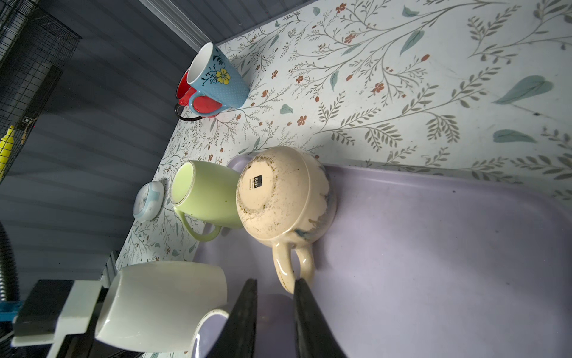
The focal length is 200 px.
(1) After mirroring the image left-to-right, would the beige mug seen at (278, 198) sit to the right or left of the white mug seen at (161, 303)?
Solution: left
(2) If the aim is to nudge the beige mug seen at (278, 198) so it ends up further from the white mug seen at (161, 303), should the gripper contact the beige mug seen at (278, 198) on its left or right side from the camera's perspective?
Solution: left
